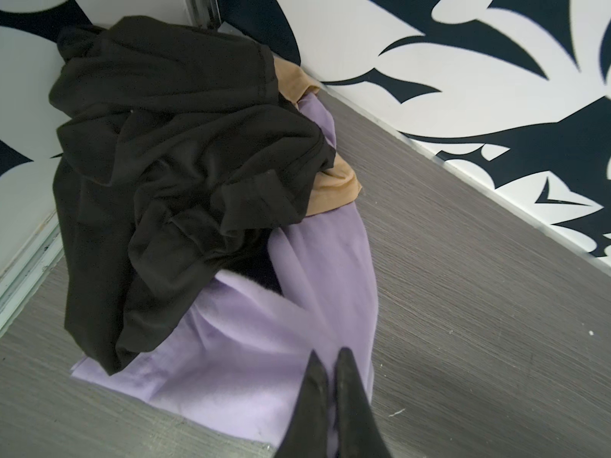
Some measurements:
depth gap the spot at (202, 14) vs the black cloth at (175, 158): 169 millimeters
depth gap the spot at (400, 83) vs the spot at (161, 443): 46 millimeters
depth gap the spot at (311, 58) vs the spot at (420, 80): 53 millimeters
depth gap the spot at (504, 366) vs the spot at (150, 183): 139 millimeters
distance the spot at (150, 183) to the black cloth at (175, 158): 26 millimeters
